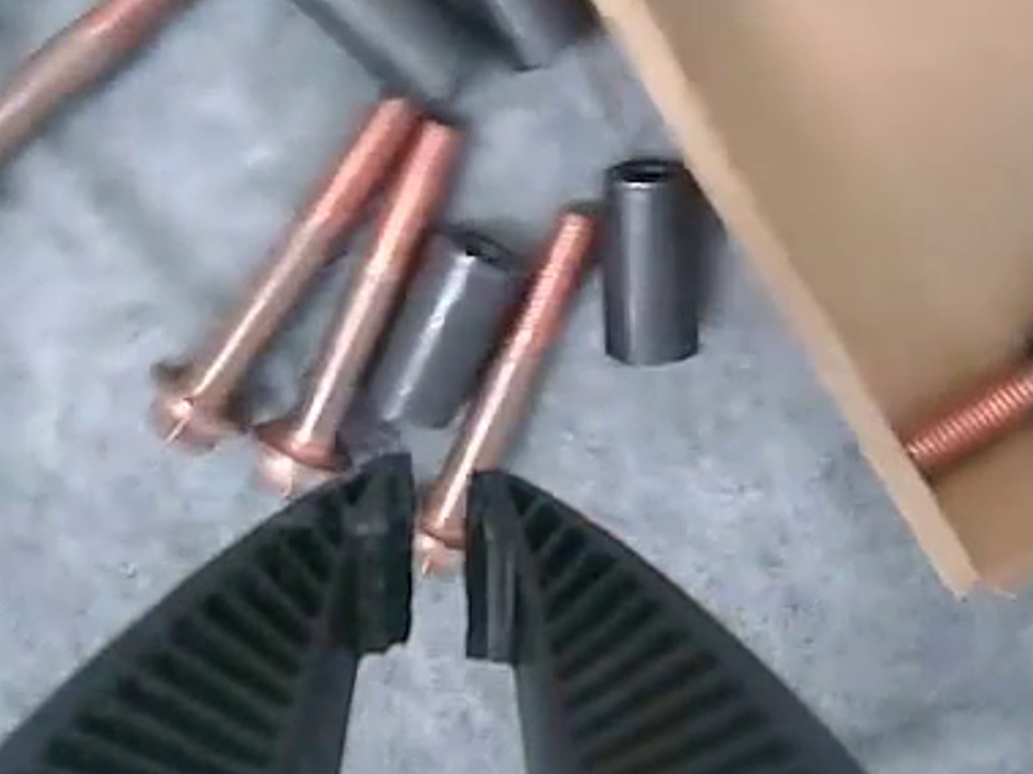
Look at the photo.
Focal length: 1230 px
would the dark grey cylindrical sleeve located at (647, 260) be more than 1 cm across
Yes
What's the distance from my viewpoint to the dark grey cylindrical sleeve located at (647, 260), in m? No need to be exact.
0.23 m
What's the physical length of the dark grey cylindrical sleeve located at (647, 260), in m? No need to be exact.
0.04 m
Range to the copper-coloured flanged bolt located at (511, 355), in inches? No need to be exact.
9 in
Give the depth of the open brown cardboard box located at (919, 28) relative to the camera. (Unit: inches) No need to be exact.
9 in
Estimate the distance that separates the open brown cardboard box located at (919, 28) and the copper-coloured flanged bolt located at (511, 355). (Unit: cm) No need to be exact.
10 cm
